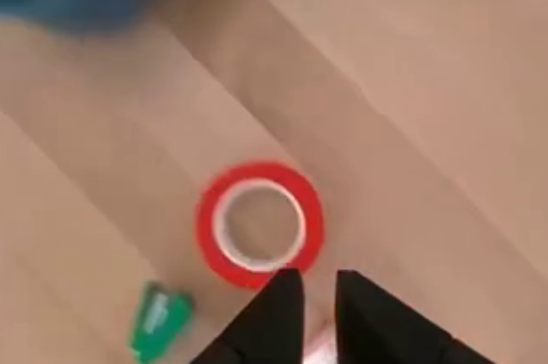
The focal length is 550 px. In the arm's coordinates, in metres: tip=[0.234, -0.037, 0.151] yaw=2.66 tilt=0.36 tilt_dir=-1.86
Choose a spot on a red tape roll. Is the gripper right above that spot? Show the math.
Red tape roll: pixel (260, 224)
Where the gripper would land: (315, 235)
Error right in the image ≈ -0.028 m
Error up in the image ≈ 0.004 m
Image right, in the arm's axes = (cos(yaw), sin(yaw)) = (cos(2.66), sin(2.66)) = (-0.886, 0.463)
Image up, in the arm's axes = (-sin(yaw), cos(yaw)) = (-0.463, -0.886)
Move = error right × image right + error up × image up = -0.028 × (-0.886, 0.463) + 0.004 × (-0.463, -0.886) = (0.023, -0.017) m
Goal = tip + move = (0.234, -0.037) + (0.023, -0.017) = (0.257, -0.054) m
Distance to move = √(0.023² + (-0.017)²) = 0.029 m
Lined up (within 0.02 m)? 0.029 ≥ 0.02, so no
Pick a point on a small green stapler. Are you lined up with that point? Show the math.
Small green stapler: pixel (161, 319)
Where the gripper would land: (315, 235)
Error right in the image ≈ -0.077 m
Error up in the image ≈ -0.043 m
Image right, in the arm's axes = (cos(yaw), sin(yaw)) = (cos(2.66), sin(2.66)) = (-0.886, 0.463)
Image up, in the arm's axes = (-sin(yaw), cos(yaw)) = (-0.463, -0.886)
Move = error right × image right + error up × image up = -0.077 × (-0.886, 0.463) + (-0.043) × (-0.463, -0.886) = (0.088, 0.002) m
Goal = tip + move = (0.234, -0.037) + (0.088, 0.002) = (0.322, -0.035) m
Distance to move = √(0.088² + 0.002²) = 0.088 m
Lined up (within 0.02 m)? 0.088 ≥ 0.02, so no
